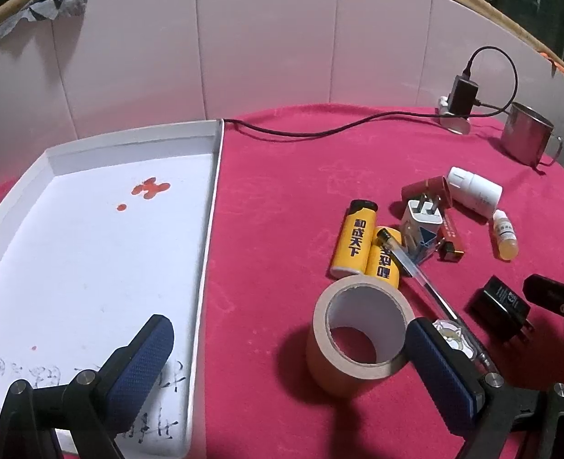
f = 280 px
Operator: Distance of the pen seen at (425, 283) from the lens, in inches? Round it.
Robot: 7 in.
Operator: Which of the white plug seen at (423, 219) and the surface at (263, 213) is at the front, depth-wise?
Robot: The white plug seen at (423, 219).
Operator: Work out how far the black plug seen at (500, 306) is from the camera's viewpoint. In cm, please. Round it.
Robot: 14 cm.
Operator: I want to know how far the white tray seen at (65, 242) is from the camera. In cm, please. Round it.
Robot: 20 cm.
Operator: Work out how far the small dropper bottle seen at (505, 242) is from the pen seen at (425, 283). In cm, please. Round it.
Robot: 11 cm.
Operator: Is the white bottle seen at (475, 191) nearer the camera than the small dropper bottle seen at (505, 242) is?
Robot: No.
